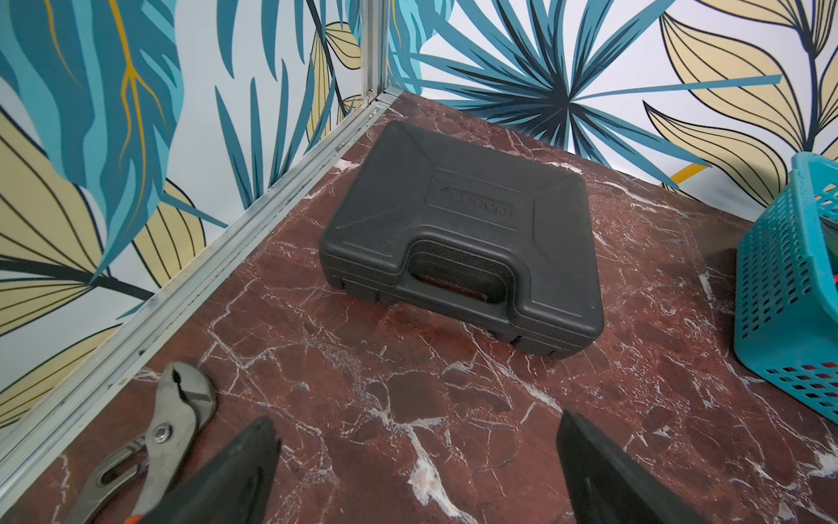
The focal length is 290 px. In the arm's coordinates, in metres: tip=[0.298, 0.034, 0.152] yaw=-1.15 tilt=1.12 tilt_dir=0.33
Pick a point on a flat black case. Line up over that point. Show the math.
Flat black case: pixel (462, 226)
Going straight down, the gripper lands at: (381, 464)
Offset right in the picture: about 0.052 m
Offset up in the picture: about 0.158 m
Picture right, in the arm's axes = (cos(yaw), sin(yaw)) = (cos(-1.15), sin(-1.15)) = (0.408, -0.913)
Picture up, in the arm's axes = (-sin(yaw), cos(yaw)) = (0.913, 0.408)
Move = offset right * picture right + offset up * picture up = 0.052 * (0.408, -0.913) + 0.158 * (0.913, 0.408) = (0.165, 0.017) m
Goal = tip + move = (0.298, 0.034) + (0.165, 0.017) = (0.463, 0.051) m
Length of the move = sqrt(0.165^2 + 0.017^2) = 0.166 m
Lined up before moving (within 0.02 m)? 0.166 >= 0.02, so no
